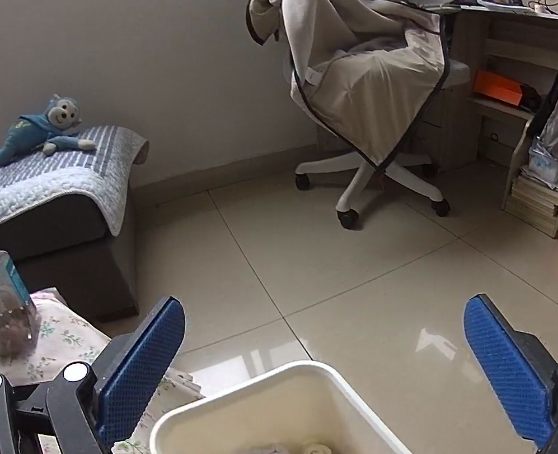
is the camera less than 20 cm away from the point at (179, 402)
no
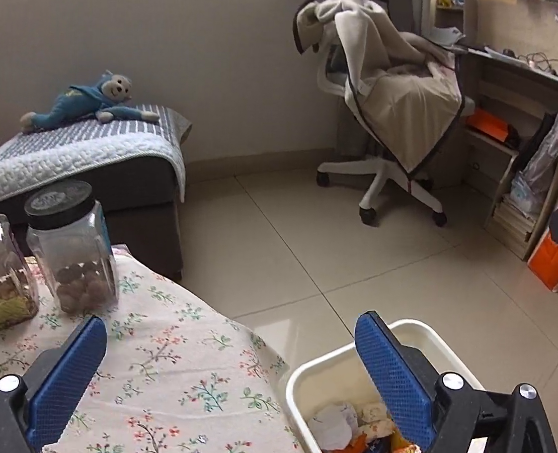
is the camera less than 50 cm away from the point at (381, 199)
no
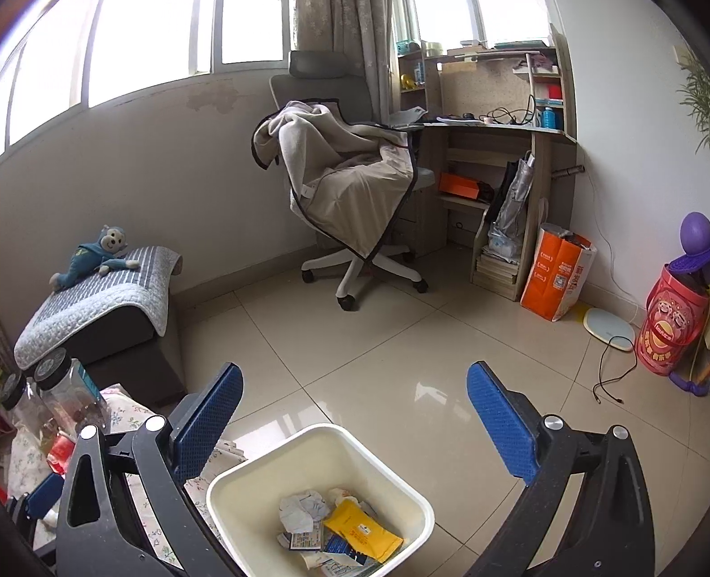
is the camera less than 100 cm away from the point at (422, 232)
no
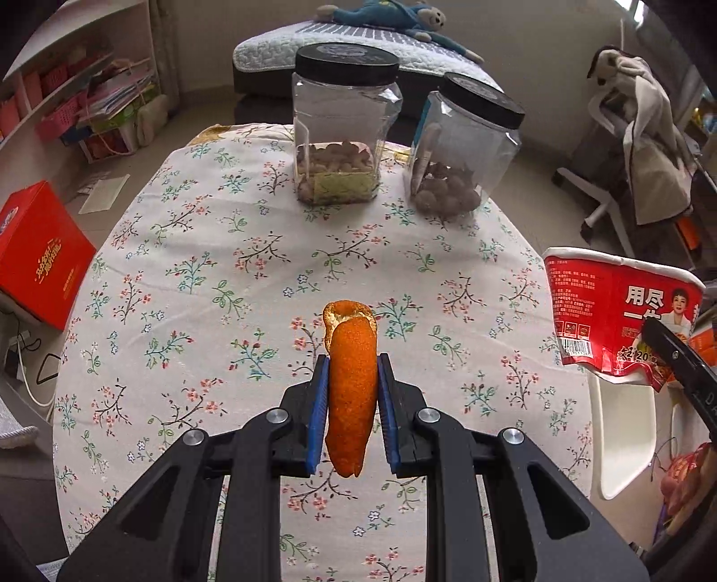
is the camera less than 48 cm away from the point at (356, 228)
yes
